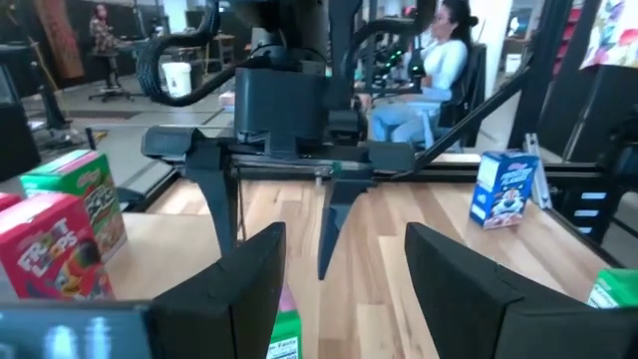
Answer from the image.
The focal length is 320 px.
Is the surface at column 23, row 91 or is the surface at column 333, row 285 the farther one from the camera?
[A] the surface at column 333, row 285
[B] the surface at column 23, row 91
B
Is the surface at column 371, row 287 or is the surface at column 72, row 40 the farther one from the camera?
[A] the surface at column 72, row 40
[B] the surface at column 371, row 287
A
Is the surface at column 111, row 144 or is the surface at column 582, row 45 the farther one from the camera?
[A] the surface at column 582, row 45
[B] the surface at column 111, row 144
B
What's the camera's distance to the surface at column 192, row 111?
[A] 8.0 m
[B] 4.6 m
B
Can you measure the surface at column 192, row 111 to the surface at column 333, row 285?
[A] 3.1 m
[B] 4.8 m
B
